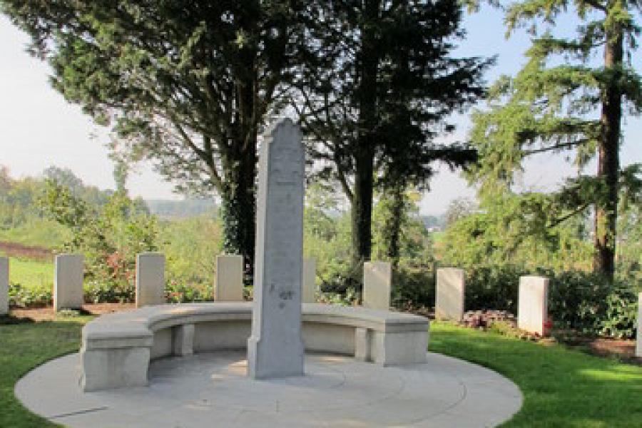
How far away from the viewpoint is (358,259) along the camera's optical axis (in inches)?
630

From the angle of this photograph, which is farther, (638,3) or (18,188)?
(18,188)

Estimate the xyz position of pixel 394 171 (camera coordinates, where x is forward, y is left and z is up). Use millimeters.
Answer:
(16219, -2072, 1191)

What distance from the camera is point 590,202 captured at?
16.5m

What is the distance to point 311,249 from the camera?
26016mm

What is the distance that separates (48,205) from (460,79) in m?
11.8

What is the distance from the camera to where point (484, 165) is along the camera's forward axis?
17781 mm

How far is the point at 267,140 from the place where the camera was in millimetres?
6730

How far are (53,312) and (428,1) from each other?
40.1 ft

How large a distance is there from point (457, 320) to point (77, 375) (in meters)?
8.04

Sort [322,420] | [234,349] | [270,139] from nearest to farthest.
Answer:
[322,420] < [270,139] < [234,349]

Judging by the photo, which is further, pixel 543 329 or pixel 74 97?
pixel 74 97

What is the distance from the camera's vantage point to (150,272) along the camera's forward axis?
39.9 feet

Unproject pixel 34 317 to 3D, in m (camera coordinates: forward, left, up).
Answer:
(11.21, 5.56, -2.00)

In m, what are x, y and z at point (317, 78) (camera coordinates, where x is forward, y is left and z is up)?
(15.69, 0.09, 3.69)

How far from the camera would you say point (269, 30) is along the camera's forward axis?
15047 mm

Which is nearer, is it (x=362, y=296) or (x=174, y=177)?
(x=362, y=296)

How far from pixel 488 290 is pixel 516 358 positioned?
16.2 ft

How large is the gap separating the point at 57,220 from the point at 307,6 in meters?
8.90

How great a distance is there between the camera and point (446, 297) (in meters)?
12.6

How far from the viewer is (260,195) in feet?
22.0

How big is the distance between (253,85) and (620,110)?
10684 millimetres

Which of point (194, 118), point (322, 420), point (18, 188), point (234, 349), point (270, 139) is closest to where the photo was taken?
point (322, 420)
